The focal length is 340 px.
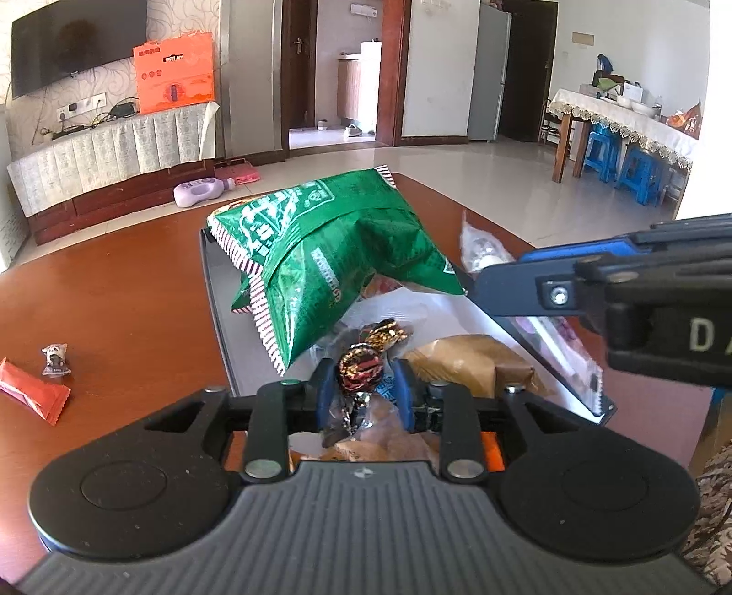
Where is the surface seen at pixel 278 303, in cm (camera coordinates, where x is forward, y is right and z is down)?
(14.5, -3.8, 0.9)

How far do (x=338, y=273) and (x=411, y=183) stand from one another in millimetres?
418

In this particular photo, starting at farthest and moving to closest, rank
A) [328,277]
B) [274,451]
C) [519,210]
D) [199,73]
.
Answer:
[519,210]
[199,73]
[328,277]
[274,451]

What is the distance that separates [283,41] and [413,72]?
1120 mm

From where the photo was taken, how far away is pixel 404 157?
2384 millimetres

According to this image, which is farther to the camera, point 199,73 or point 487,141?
point 487,141

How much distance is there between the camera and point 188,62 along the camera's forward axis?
4.026 ft

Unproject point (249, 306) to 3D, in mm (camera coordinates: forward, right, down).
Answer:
(208, -75, 15)

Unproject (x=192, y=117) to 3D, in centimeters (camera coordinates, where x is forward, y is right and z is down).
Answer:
(140.6, -87.5, -83.5)

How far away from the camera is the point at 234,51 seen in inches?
63.59

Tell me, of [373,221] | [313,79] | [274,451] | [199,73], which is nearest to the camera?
[274,451]

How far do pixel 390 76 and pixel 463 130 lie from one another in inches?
38.12

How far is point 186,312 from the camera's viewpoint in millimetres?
251

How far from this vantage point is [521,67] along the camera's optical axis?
3.445m

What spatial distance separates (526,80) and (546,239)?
339.6 cm

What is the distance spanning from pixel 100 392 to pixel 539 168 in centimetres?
311.4

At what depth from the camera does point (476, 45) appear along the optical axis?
8.177 feet

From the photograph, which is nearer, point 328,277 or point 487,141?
point 328,277

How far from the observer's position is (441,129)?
2829mm

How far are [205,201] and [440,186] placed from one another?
1.301m

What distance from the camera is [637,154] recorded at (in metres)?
2.237

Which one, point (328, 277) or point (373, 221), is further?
point (373, 221)

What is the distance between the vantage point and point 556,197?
6.390 ft
